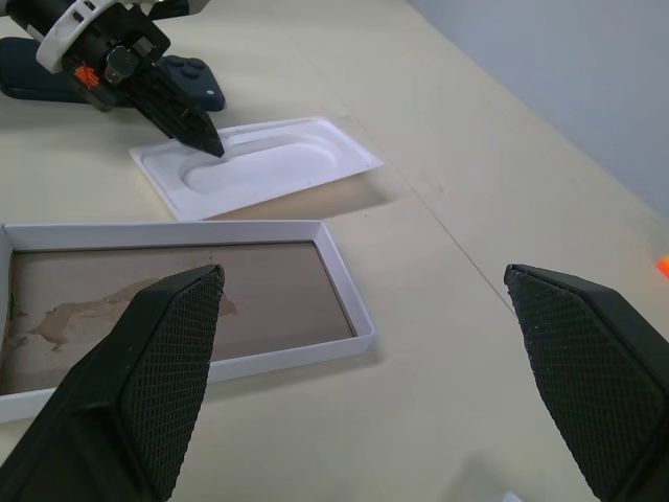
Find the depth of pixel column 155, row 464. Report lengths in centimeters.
6.4 cm
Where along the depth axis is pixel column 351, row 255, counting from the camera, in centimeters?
27.8 cm
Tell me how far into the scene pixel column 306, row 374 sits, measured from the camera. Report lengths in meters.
0.208 m
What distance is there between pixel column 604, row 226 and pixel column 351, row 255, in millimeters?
298 mm
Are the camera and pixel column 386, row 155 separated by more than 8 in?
Yes
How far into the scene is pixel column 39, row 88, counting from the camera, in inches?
11.4 in
